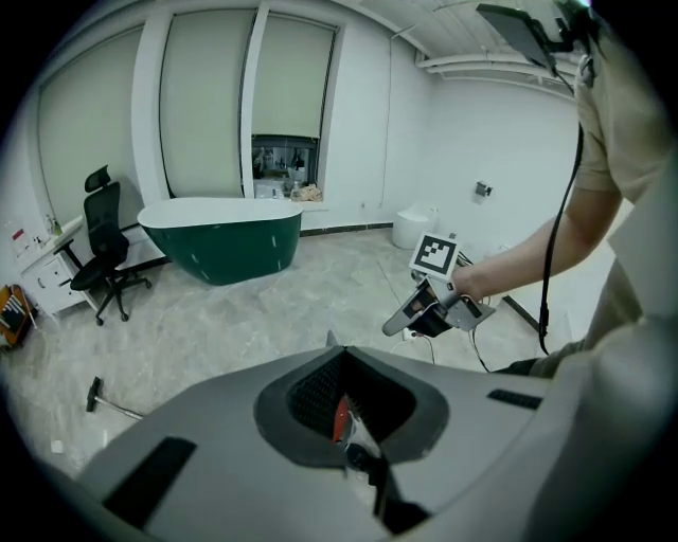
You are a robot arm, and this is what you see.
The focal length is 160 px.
The spot at pixel (427,145) is farther from the camera than the spot at pixel (320,272) by thirty-seven centimetres.
The spot at pixel (389,282) is farther from the camera than the green bathtub at pixel (219,238) by sixty-one centimetres.
The spot at pixel (323,275) is farther from the camera than the spot at pixel (346,320) by thirty-four centimetres.
The spot at pixel (410,307) is farther from the camera than the spot at pixel (374,376) by seventeen centimetres.
